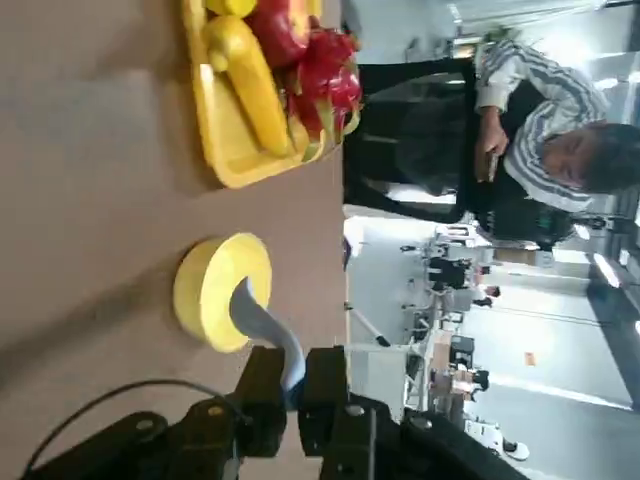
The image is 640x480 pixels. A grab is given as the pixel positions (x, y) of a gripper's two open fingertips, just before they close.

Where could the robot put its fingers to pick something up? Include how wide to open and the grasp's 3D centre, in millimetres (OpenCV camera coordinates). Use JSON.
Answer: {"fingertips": [[123, 401], [125, 370]], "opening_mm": 27, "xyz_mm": [-169, 121, 327]}

